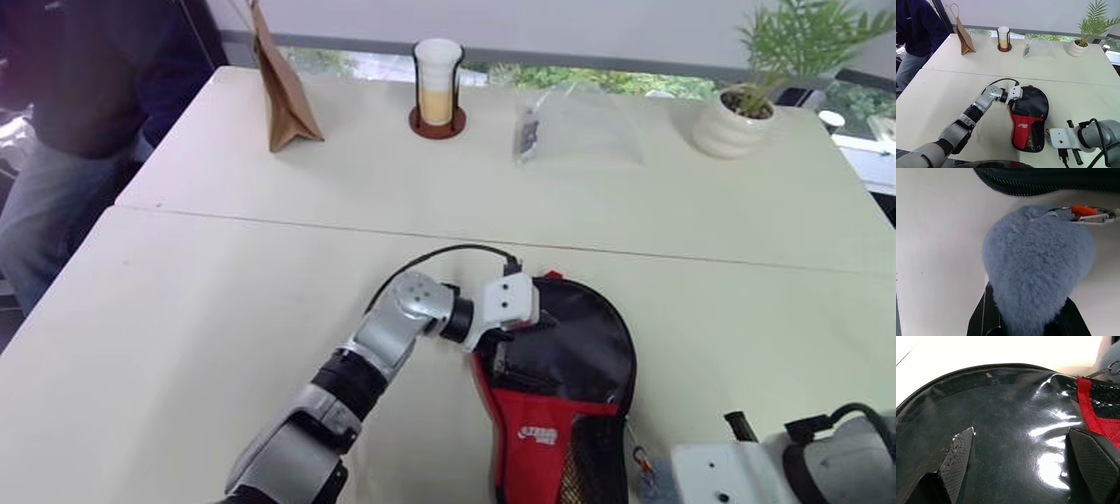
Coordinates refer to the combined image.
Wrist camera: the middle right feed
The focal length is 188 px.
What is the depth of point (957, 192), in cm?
11.1
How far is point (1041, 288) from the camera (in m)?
0.060
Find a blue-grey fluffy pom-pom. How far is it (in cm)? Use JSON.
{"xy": [1038, 264], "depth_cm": 6.2}
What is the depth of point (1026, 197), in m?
0.100
